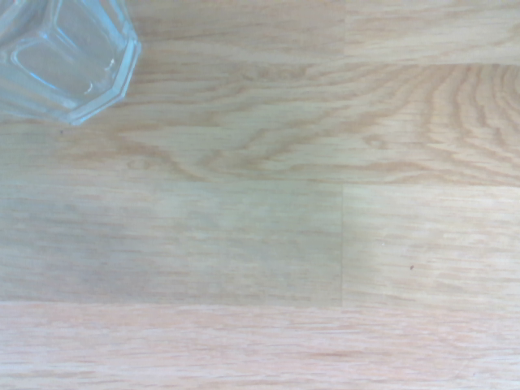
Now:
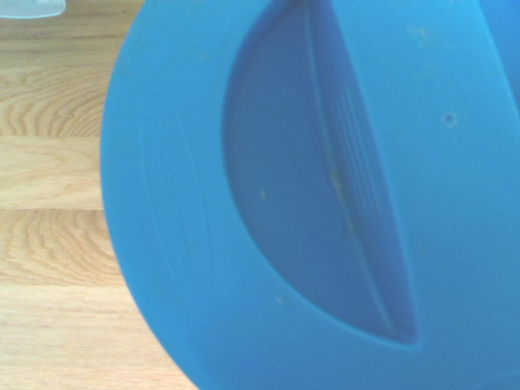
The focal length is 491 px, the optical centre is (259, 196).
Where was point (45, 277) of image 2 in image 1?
[488, 174]
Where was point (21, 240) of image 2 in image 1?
[445, 114]
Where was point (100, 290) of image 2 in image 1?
out of view
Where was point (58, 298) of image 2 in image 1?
[510, 207]
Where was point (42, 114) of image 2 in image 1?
out of view
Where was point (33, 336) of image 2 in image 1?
[476, 266]
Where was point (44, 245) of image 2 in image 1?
[482, 123]
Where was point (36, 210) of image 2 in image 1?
[466, 68]
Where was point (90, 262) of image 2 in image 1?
out of view
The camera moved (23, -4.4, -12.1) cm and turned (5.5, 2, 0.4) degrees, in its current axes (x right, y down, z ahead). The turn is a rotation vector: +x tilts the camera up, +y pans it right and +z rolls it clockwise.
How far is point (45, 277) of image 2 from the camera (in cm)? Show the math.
Same point in image 1: (488, 174)
Lens distortion: small
With the camera's turn undone = (488, 174) rotated by (-5.5, -2, -0.4) degrees = (467, 220)
Parallax in x = 467 − 45 = 422 px
Pixels from centre = 467 − 259 = 208 px
Depth = (focal length × move right − pixels from centre × move ahead) / parallax = (491 × 23 − 208 × (-12.1)) / 422 = (11293 − (-2516.8)) / 422 = 13809.8 / 422 = 32.7 cm
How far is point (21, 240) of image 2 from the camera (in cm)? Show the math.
Same point in image 1: (445, 114)
Lens distortion: small
With the camera's turn undone = (445, 114) rotated by (-5.5, -2, -0.4) degrees = (423, 161)
Parallax in x = 423 − 21 = 402 px
Pixels from centre = 423 − 259 = 164 px
Depth = (focal length × move right − pixels from centre × move ahead) / parallax = (491 × 23 − 164 × (-12.1)) / 402 = (11293 − (-1984.4)) / 402 = 13277.4 / 402 = 33.0 cm
